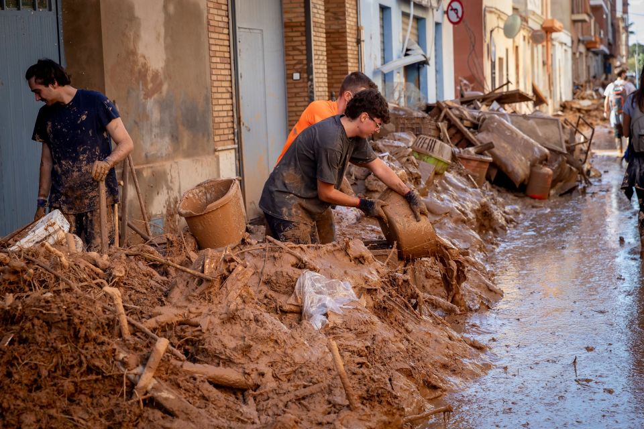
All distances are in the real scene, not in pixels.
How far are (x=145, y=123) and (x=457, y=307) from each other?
3929 millimetres

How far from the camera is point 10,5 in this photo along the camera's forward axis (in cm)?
710

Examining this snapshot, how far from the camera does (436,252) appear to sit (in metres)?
6.30

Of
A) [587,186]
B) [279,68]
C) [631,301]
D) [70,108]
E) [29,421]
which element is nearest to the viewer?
[29,421]

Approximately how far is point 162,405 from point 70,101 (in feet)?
8.80

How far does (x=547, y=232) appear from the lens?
36.3 feet

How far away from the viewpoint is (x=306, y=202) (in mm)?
5758

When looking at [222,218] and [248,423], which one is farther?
[222,218]

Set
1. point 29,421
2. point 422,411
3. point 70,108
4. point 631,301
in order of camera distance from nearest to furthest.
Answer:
point 29,421
point 422,411
point 70,108
point 631,301

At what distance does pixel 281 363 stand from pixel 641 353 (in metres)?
2.63

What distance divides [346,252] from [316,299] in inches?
28.8

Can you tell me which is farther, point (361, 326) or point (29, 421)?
point (361, 326)

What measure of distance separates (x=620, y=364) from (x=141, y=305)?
3.07 metres

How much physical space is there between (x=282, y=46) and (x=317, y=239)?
7.19 m

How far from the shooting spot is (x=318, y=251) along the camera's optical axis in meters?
5.50

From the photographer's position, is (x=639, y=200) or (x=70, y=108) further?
(x=639, y=200)

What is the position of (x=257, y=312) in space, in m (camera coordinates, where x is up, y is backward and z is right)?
(-0.55, -4.56, -0.37)

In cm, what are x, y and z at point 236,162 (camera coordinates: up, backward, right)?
(70, -1088, -116)

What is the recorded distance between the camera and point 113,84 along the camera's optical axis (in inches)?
314

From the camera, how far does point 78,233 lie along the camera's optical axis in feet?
18.8

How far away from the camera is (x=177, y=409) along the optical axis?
376 cm

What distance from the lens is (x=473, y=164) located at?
42.7ft

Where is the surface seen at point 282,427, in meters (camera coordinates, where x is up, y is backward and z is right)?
(-1.00, -3.76, -0.18)
